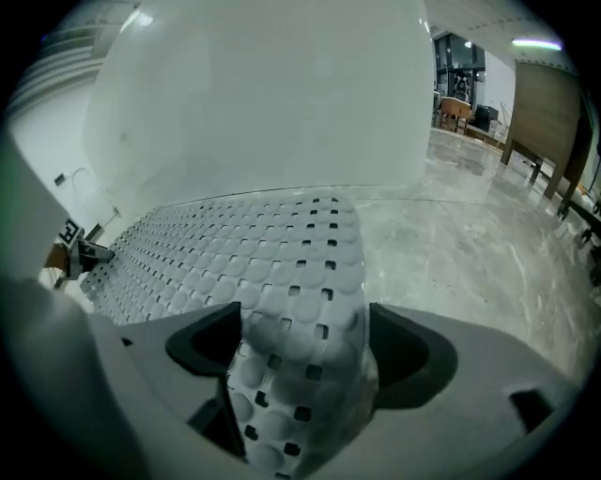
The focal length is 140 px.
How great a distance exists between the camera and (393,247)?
14.2 cm

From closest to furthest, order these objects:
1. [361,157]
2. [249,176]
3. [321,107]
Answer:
[321,107], [361,157], [249,176]

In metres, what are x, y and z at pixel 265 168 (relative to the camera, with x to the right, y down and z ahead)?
(-0.072, -0.134, 0.258)

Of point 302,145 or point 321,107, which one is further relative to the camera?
point 302,145

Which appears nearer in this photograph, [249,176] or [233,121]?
[233,121]

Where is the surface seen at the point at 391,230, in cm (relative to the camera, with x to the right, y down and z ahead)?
(11.2, -0.7, 16.0)

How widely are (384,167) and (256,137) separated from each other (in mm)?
237

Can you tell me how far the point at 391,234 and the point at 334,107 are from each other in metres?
0.21

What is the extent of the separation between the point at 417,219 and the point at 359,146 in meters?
0.15

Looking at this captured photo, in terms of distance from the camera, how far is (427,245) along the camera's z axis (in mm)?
134

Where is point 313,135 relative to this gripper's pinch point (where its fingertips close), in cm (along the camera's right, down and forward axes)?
(2.6, -22.2, 10.1)

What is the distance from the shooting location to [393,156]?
202 mm

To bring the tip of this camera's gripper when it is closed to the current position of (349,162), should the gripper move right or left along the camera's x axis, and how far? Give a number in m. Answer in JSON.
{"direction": "right", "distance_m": 0.092}

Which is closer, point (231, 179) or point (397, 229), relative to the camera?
point (397, 229)

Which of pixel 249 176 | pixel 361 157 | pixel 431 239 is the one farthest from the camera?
pixel 249 176

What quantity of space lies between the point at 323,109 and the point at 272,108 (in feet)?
0.27

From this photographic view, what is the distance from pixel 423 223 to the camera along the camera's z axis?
0.512ft

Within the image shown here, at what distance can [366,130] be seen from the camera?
0.19m

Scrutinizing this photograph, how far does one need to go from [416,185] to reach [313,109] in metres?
0.23

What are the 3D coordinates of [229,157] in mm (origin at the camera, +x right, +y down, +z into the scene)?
(-149, -163, 250)

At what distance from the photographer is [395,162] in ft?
0.69

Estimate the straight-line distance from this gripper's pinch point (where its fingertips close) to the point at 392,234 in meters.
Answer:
0.14

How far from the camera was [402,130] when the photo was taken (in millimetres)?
172

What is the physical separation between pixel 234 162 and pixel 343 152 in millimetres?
215

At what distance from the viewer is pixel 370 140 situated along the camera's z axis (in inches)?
7.69

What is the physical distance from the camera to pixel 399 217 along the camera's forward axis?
17.1 cm
